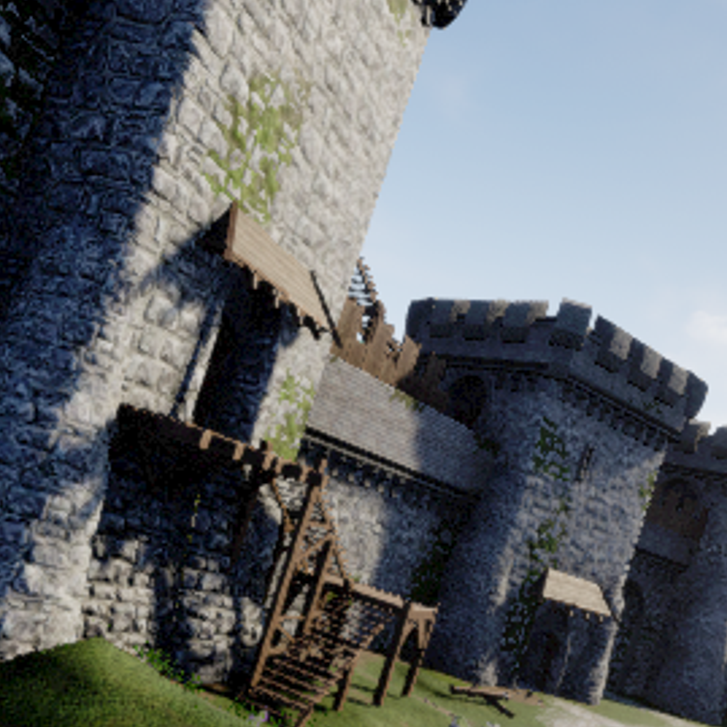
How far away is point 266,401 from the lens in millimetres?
22401

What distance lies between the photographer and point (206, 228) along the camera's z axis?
19.0 metres

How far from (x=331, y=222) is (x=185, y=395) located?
726 centimetres

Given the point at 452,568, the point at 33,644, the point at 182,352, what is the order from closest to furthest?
the point at 33,644, the point at 182,352, the point at 452,568

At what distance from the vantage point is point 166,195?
17.6 m

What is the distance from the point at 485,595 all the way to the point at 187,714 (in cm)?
2350

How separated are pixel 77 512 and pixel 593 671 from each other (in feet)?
107

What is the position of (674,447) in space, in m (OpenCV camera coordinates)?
(19.58, 5.67, 54.38)

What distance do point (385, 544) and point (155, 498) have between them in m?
16.0

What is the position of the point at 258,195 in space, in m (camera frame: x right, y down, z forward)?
(-2.41, -3.62, 20.57)

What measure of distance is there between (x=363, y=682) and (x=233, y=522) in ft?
28.9

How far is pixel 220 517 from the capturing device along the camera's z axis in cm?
2181

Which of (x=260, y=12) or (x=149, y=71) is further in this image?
(x=260, y=12)

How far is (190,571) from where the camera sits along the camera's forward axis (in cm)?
2089

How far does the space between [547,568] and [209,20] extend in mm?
28902

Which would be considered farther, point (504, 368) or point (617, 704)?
point (617, 704)

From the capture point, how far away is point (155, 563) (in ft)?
65.5

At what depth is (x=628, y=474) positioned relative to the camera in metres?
42.4

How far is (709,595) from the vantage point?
4958 centimetres

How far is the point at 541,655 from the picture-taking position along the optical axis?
1617 inches

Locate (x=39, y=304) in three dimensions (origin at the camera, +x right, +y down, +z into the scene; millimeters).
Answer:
(-6132, -977, 16678)

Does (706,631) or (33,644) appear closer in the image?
(33,644)

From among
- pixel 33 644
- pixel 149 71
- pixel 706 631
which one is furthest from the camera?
pixel 706 631
